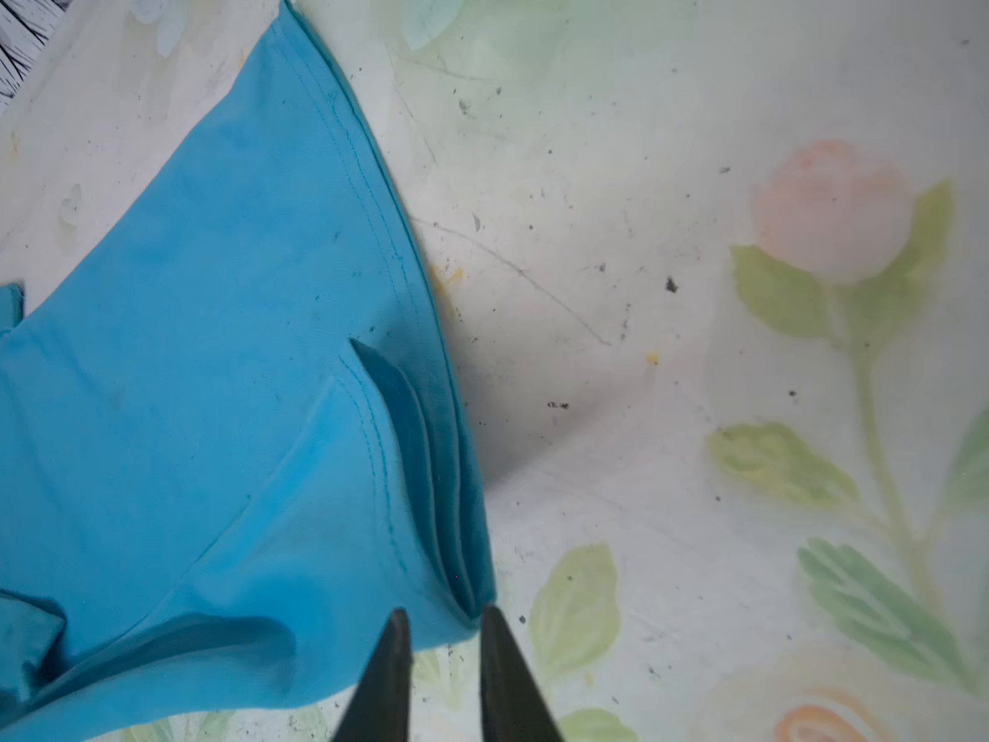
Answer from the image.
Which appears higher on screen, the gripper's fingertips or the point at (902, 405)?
the point at (902, 405)

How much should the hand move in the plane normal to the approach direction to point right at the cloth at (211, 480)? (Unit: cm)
left 14.0, down 7.2

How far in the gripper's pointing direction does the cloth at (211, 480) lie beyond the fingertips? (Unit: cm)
14.3

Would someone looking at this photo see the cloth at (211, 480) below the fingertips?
no

